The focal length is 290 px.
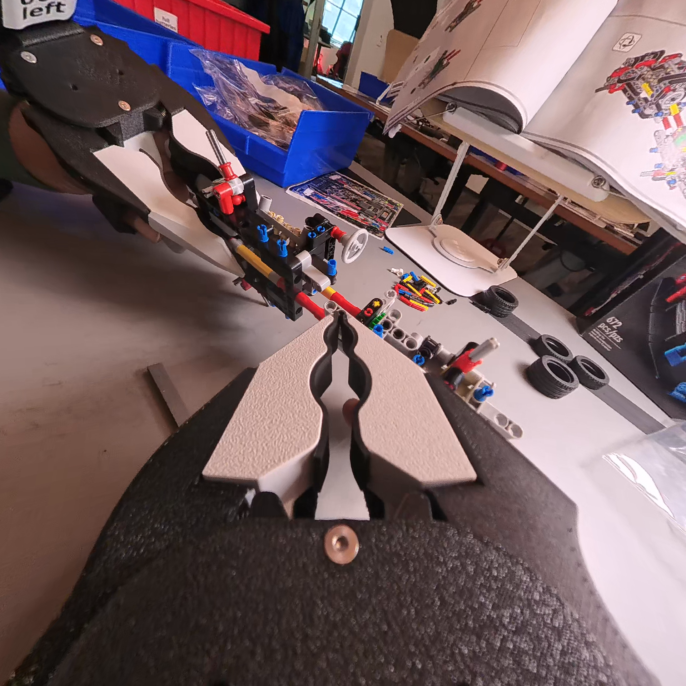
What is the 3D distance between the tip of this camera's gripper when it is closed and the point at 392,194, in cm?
53.7

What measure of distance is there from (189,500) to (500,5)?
49.8cm

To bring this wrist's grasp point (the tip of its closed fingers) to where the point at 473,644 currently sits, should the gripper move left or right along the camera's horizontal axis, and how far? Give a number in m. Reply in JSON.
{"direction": "right", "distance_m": 0.018}

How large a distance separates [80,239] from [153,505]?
10.96 inches

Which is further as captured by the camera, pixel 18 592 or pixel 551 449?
pixel 551 449

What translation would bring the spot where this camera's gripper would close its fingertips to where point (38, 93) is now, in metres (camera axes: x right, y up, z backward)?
(-0.163, 0.119, -0.001)

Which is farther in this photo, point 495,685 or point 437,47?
point 437,47

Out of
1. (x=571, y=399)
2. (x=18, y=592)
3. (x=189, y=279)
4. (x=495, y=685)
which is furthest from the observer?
(x=571, y=399)

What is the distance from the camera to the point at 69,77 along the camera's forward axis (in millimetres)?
163

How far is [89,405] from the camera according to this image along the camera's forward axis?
158mm

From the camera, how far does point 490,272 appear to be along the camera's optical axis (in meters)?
0.470

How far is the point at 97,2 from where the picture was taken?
45.1cm

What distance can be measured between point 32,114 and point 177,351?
14.6 cm

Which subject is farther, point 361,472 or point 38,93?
point 38,93

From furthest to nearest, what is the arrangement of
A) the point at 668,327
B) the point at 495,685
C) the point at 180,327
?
the point at 668,327, the point at 180,327, the point at 495,685

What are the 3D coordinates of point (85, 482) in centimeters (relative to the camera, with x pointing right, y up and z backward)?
(-12.2, -6.6, -13.7)

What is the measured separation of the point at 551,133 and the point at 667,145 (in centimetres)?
9.9

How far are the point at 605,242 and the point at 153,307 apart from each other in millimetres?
1718

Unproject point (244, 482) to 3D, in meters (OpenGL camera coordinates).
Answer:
(-0.022, -0.031, -0.063)

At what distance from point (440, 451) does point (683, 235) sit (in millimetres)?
409

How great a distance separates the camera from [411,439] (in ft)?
0.239

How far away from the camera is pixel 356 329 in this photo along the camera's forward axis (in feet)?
0.388

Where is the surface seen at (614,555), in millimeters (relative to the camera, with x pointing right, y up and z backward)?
(190, -148, -201)

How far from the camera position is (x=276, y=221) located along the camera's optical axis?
0.185 metres

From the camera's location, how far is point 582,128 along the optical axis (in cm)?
29.2

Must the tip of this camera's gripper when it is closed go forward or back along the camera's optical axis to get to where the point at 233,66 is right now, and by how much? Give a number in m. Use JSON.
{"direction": "forward", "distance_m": 0.312}

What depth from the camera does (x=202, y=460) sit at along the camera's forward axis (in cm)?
6.7
